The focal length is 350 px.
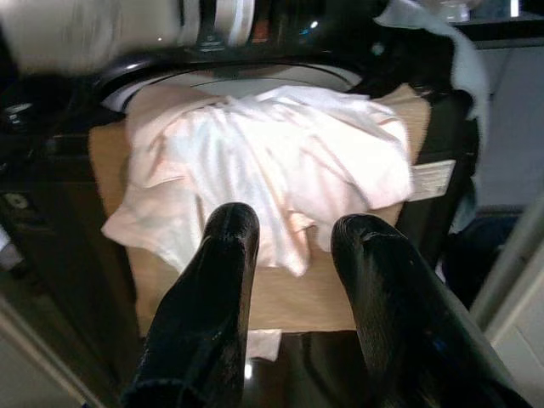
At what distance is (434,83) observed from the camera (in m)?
0.354

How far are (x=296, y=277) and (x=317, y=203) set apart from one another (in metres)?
0.121

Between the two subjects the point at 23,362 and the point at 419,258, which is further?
the point at 23,362

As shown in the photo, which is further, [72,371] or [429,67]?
[72,371]

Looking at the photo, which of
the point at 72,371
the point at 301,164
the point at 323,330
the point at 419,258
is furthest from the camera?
the point at 72,371

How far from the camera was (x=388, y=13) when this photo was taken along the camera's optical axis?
47.9cm

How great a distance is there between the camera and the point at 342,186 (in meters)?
0.354

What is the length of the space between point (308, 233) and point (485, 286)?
246 millimetres

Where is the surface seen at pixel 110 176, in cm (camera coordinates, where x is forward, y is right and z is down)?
(36.5, -17.1, -2.3)

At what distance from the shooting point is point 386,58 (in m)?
0.452

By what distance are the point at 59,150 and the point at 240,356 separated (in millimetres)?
371

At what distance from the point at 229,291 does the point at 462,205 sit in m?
0.423

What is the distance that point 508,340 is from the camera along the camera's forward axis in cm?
39.7

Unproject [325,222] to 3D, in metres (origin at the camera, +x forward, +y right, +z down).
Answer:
(0.369, 0.059, 0.026)

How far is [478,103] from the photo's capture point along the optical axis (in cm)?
35.5

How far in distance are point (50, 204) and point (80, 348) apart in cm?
35.5

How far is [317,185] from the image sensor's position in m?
0.343

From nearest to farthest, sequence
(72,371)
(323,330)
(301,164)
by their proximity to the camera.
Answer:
(301,164) → (323,330) → (72,371)

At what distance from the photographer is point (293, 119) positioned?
33.0 cm

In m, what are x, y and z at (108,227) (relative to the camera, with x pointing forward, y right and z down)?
(0.395, -0.188, 0.034)

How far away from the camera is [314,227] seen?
37.9 cm

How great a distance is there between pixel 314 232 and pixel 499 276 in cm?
23.3

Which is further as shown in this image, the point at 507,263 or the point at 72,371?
the point at 72,371
